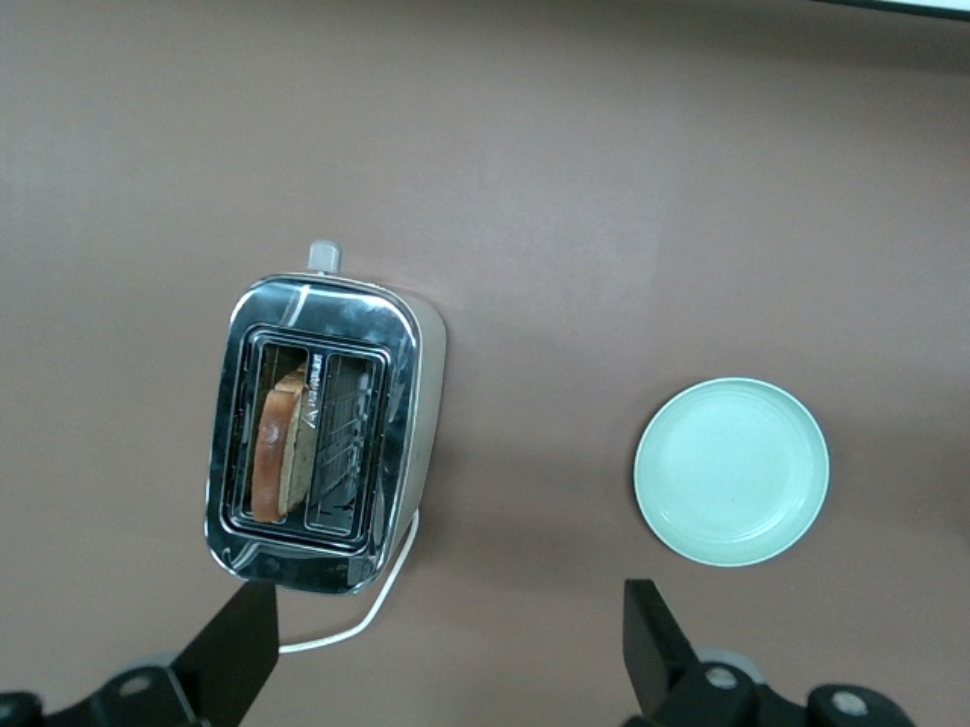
How far should the end effector advance along its axis to be level with the toaster? (in cm) No need to be exact. Write numbers in words. -> Thirty centimetres.
In the image, to point at the toaster, up or down for the end effector? -> Up.
Does reaching the toaster mean moving the hand left or right? -> Left.
